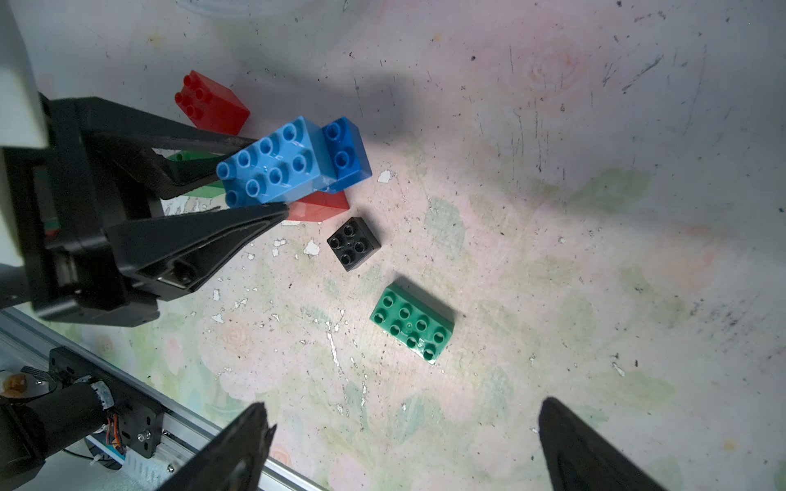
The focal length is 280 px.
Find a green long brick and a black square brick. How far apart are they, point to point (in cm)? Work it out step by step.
Green long brick: at (411, 329), depth ≈ 22.7 cm
Black square brick: at (352, 242), depth ≈ 23.4 cm
Gap across the image ≈ 8.3 cm
Depth gap = 23.4 - 22.7 = 0.7 cm
Distance = sqrt(gap across the image^2 + depth gap^2) = sqrt(8.3^2 + 0.7^2) = 8.3 cm
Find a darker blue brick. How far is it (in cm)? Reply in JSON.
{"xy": [346, 155], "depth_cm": 16.0}
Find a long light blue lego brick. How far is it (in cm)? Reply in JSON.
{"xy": [273, 167], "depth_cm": 14.8}
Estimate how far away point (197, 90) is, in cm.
23.5
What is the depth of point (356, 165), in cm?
16.1
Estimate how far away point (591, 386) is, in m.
0.213
